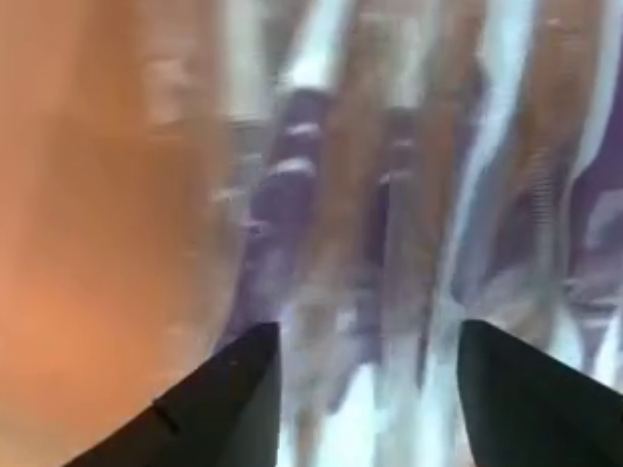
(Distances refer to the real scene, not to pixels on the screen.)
Work out how far pixel (310, 78) is from pixel (402, 312). Roughly is fine.
Answer: 5 cm.
Work out how far pixel (610, 114) is from pixel (256, 386). Roughly is fine.
Answer: 8 cm.
Work out how far pixel (410, 282) is from pixel (80, 264). Roughly is fine.
Answer: 7 cm.
Along the viewing direction, how far away is pixel (310, 78)? Roughly is fine.
Answer: 12 cm.
Is pixel (256, 386) nearer to the point the photo was taken from than pixel (410, 282)?
Answer: Yes.
Which is the more faraway one, pixel (80, 264) or pixel (276, 26)?
Answer: Pixel (80, 264).
Is pixel (610, 114) further away from the camera than pixel (402, 312)?
Answer: No.
